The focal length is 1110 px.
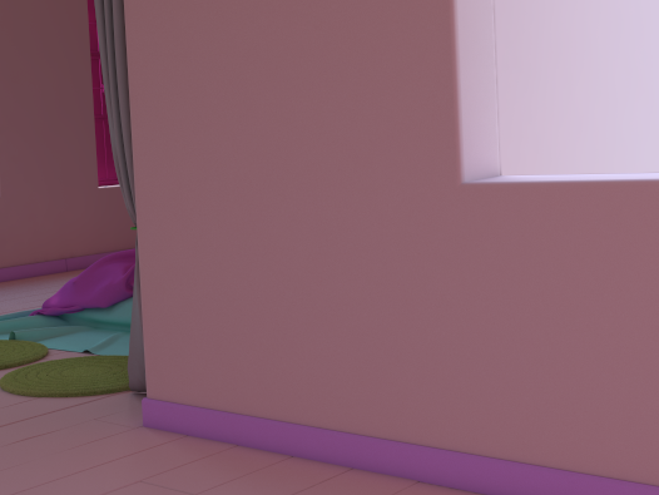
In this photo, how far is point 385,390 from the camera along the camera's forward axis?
3.59 meters

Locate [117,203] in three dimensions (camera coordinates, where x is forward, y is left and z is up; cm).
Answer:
(1007, 195, 40)

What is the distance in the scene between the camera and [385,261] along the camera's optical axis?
11.6ft

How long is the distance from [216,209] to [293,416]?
0.77 meters

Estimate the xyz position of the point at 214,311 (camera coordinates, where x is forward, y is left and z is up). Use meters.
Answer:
(4.00, 0.41, -0.23)

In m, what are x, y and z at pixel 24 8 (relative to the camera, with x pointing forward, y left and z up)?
(9.16, 2.58, 2.03)

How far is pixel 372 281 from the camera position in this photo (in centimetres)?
357

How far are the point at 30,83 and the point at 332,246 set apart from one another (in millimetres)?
6298

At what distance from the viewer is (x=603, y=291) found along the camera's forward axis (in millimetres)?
3115

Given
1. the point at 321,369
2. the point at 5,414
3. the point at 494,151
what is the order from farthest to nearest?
1. the point at 5,414
2. the point at 321,369
3. the point at 494,151

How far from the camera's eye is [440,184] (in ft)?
11.1

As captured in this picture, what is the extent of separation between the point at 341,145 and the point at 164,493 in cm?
123

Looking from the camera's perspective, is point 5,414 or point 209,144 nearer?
point 209,144

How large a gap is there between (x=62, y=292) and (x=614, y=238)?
4425 mm

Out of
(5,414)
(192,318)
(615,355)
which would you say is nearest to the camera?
(615,355)

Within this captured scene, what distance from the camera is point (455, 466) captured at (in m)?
3.44

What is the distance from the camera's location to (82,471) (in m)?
3.71

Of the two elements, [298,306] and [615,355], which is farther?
[298,306]

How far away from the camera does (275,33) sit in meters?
3.69

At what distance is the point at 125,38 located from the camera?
163 inches

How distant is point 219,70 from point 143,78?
0.39 meters

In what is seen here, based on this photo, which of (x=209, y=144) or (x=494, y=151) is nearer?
(x=494, y=151)

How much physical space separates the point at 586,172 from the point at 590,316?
1.17m
